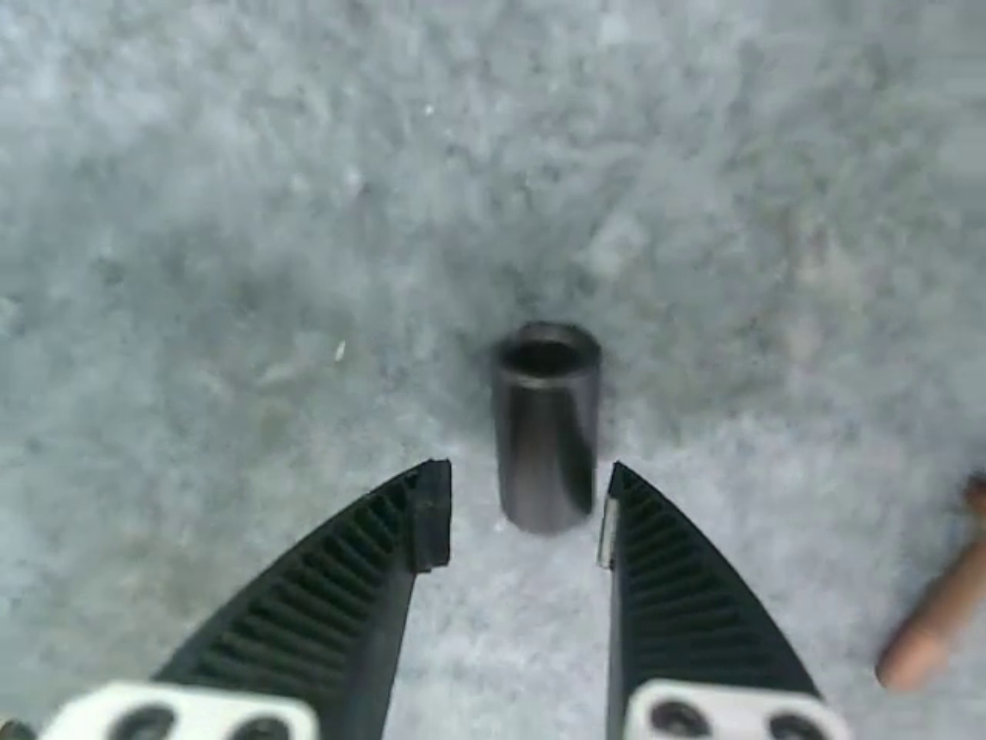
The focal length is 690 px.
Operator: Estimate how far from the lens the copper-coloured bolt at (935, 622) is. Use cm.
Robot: 15.4 cm
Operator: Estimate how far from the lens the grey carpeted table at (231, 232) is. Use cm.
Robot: 10.7 cm
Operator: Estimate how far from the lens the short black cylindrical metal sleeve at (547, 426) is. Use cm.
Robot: 11.0 cm
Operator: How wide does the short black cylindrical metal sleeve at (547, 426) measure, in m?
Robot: 0.017 m
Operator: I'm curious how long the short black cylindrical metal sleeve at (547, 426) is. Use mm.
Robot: 37 mm
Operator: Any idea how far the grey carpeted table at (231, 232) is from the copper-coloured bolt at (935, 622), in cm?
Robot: 16.5 cm
